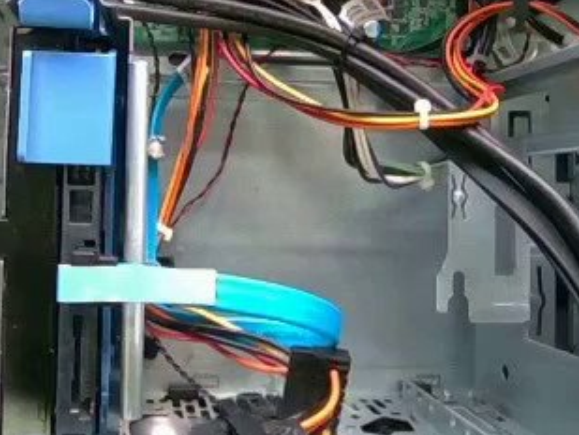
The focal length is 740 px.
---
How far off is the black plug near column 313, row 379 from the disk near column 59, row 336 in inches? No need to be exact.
3 inches
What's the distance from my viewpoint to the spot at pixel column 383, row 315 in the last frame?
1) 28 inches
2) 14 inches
2)
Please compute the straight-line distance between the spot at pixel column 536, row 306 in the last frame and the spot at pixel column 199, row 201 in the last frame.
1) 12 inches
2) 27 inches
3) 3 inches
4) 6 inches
4)
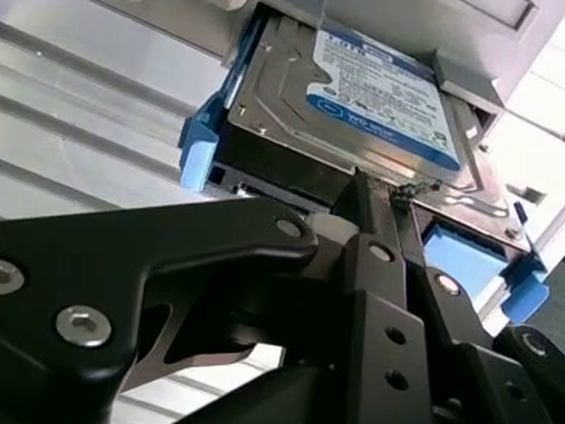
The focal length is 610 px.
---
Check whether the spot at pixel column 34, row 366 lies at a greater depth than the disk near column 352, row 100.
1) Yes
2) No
2)
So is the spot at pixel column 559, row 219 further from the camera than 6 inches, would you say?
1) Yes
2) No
1)
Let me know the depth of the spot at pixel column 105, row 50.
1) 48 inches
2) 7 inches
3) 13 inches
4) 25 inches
3)
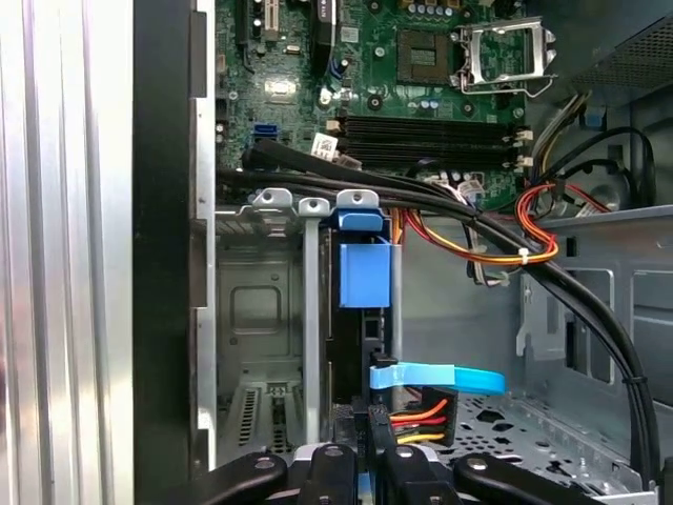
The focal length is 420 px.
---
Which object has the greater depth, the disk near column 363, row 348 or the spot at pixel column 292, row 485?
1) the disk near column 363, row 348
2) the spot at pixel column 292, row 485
1)
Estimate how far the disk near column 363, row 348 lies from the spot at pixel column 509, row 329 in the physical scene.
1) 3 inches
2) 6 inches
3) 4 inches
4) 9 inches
4)
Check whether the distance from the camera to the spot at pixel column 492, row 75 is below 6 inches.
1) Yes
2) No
2)
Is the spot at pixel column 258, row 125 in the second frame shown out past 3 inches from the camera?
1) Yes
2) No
1)
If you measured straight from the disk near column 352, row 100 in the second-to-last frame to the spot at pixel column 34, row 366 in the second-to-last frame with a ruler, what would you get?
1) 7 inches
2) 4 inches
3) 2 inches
1)
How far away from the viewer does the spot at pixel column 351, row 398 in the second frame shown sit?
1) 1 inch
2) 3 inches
2)
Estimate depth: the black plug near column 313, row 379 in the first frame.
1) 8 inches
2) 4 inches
1)
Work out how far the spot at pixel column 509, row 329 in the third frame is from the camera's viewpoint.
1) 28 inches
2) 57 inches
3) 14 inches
3)
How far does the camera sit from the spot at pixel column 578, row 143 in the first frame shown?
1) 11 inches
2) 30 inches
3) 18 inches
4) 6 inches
1)
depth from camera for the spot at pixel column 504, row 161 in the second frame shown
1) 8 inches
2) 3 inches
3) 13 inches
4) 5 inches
3)
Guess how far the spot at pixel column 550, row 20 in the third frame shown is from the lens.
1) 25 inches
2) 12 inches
2)
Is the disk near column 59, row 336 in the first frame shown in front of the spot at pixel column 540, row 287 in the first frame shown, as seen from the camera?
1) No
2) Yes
2)
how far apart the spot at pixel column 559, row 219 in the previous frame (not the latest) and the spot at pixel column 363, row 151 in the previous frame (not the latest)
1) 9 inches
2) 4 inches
1)
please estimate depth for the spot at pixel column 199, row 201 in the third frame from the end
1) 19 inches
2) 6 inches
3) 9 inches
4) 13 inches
4)
